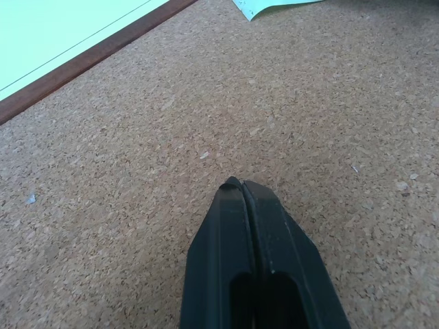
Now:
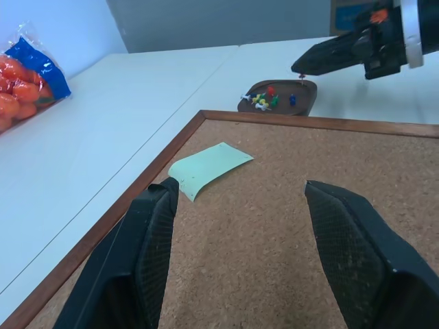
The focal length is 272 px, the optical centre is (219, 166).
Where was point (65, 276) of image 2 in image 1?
[85, 66]
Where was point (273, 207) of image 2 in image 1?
[355, 37]
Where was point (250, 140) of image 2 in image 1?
out of view
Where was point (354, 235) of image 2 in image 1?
on the gripper
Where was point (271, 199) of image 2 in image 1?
[354, 29]
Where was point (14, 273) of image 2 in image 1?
[31, 64]
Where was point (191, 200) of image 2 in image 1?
[248, 19]
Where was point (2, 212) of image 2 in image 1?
[22, 12]
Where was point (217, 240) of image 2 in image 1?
[274, 57]
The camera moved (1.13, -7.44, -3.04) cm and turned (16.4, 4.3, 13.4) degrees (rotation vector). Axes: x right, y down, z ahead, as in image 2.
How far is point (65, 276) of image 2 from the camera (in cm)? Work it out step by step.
In image 1: (85, 66)
Lens distortion: small
Corrected for the turn = (85, 66) rotated by (-16.4, -4.3, -13.4) degrees = (55, 180)
Disparity in y = 180 - 276 = -96 px
Pixels from centre = 180 - 166 = 14 px
Depth = (focal length * move down - pixels from centre * move ahead) / disparity = (272 * (-7.44) - 14 * (-3.04)) / (-96) = (-2023.68 - (-42.56)) / (-96) = -1981.12 / (-96) = 20.6 cm
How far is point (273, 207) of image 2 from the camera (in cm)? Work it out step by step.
In image 1: (355, 37)
Lens distortion: small
Corrected for the turn = (355, 37) rotated by (-16.4, -4.3, -13.4) degrees = (298, 103)
Disparity in y = 103 - 207 = -104 px
Pixels from centre = 103 - 166 = -63 px
Depth = (focal length * move down - pixels from centre * move ahead) / disparity = (272 * (-7.44) - (-63) * (-3.04)) / (-104) = (-2023.68 - 191.52) / (-104) = -2215.2 / (-104) = 21.3 cm
